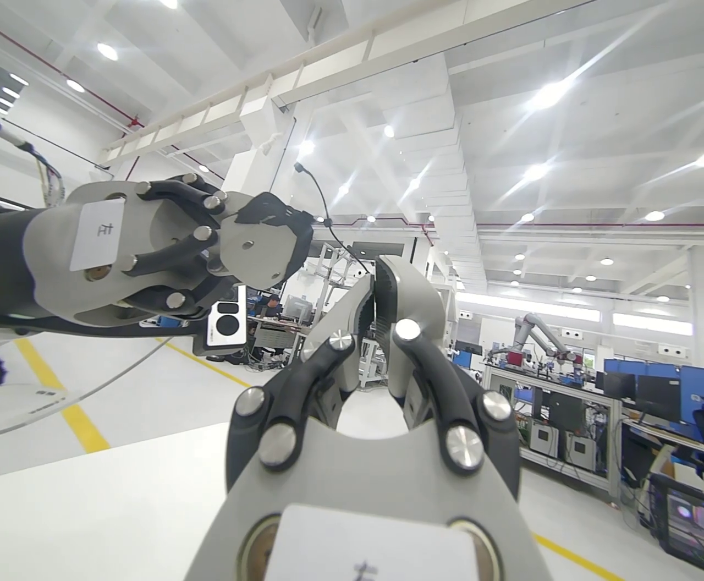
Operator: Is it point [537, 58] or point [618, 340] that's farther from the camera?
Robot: Point [618, 340].
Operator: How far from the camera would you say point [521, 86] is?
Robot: 3.49 m.
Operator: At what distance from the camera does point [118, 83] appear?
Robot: 4.85 m.
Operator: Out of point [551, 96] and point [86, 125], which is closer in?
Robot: Point [551, 96].
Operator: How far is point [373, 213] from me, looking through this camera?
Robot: 7.03 m.
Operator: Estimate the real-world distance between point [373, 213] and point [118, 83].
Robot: 5.90 m.
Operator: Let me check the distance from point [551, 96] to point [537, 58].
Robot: 0.57 m.
